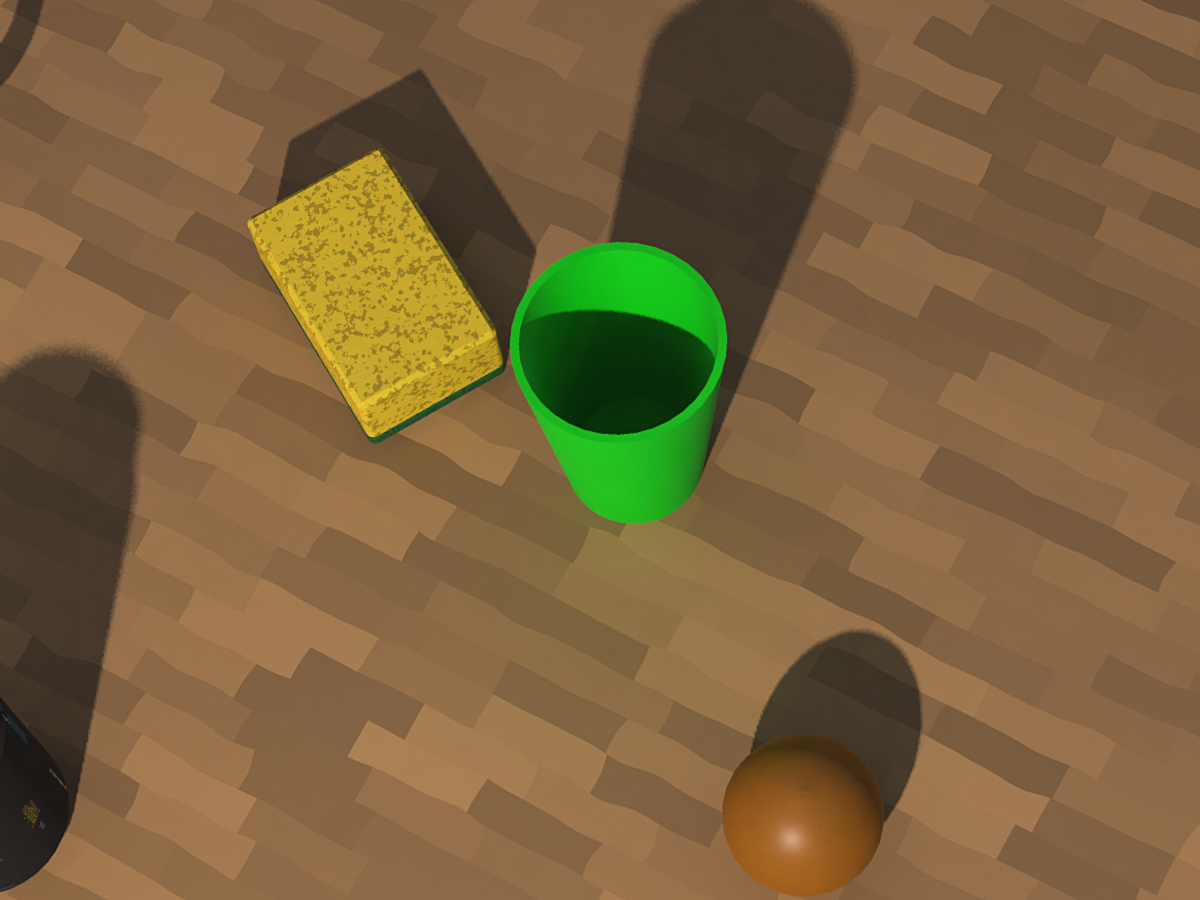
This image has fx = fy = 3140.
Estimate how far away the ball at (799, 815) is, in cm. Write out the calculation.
Real size: about 5.6 cm
Opposite edges: (722, 815), (883, 815)
Size in the image = 883 - 722 = 161 px
Depth = focal length * real size / size in the image = 3140 * 5.6 / 161 = 109.2 cm
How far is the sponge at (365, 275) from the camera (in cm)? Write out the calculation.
Real size: about 9.7 cm
Opposite edges: (311, 184), (444, 405)
Size in the image = sqrt((444 - 311)^2 + (405 - 184)^2) = 258 px
Depth = focal length * real size / size in the image = 3140 * 9.7 / 258 = 118.1 cm
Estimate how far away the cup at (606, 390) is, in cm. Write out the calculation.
Real size: about 7.1 cm
Opposite edges: (540, 423), (725, 331)
Size in the image = sqrt((725 - 540)^2 + (423 - 331)^2) = 207 px
Depth = focal length * real size / size in the image = 3140 * 7.1 / 207 = 107.7 cm
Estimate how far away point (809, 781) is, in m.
1.08
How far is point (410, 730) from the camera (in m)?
1.15
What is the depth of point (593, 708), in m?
1.15
